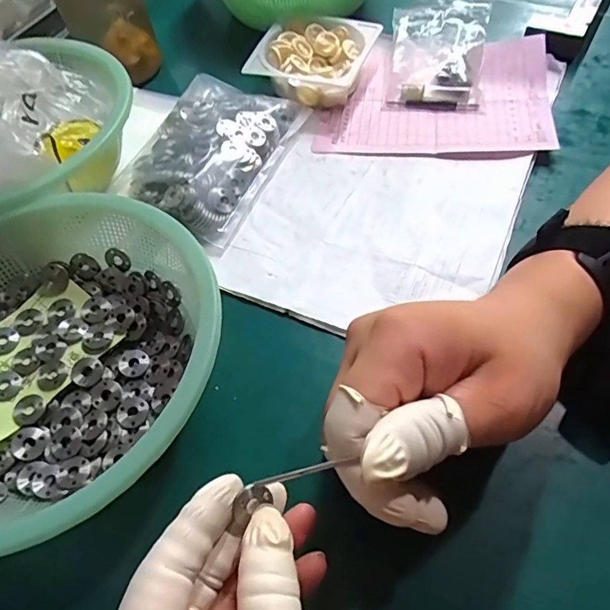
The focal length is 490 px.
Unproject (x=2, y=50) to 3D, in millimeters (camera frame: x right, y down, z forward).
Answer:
(-196, -165, 319)

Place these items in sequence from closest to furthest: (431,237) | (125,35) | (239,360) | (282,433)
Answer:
(282,433)
(239,360)
(431,237)
(125,35)

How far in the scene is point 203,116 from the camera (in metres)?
0.38

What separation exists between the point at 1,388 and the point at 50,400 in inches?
1.15

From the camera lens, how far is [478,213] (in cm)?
33.4

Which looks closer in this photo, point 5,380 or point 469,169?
point 5,380

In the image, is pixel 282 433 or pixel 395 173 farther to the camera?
pixel 395 173

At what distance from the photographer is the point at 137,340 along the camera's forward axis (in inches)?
11.58

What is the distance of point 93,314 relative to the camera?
0.30 meters

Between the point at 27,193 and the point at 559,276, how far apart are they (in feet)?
0.97

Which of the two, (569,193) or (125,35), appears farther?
(125,35)

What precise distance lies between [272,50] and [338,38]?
2.39 inches

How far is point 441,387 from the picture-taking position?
0.628ft

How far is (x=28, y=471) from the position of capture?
257mm

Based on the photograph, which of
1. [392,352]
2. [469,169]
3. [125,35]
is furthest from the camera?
[125,35]

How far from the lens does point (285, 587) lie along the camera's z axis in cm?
16.9

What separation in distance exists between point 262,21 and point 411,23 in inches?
5.43

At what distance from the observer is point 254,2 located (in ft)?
1.46

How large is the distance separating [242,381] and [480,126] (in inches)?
10.42

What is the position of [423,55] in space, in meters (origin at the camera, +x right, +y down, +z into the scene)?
(0.099, -0.210, 0.414)

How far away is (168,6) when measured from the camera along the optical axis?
1.828 feet

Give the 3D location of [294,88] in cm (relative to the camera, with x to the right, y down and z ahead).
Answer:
(-0.8, -17.4, 39.6)

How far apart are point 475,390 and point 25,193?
0.899 ft
